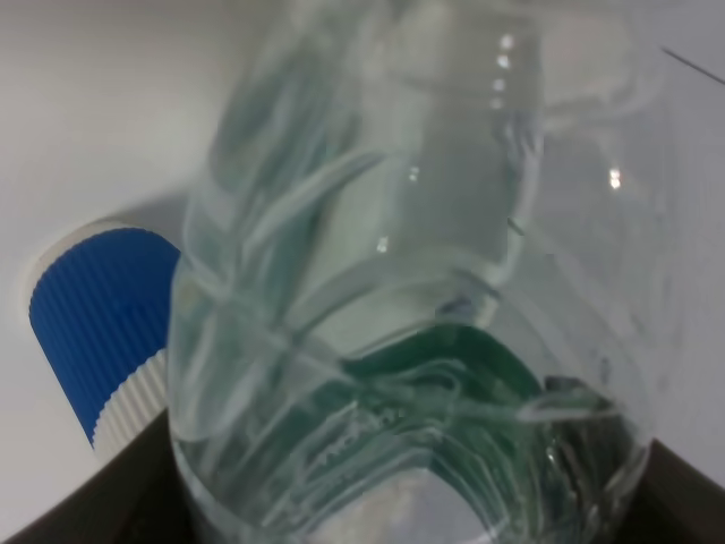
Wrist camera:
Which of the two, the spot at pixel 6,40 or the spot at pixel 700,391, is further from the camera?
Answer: the spot at pixel 700,391
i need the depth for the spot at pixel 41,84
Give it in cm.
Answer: 19.0 cm
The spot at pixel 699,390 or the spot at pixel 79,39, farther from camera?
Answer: the spot at pixel 699,390
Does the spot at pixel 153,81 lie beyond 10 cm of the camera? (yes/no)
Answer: yes
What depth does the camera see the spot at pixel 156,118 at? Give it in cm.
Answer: 22.1 cm
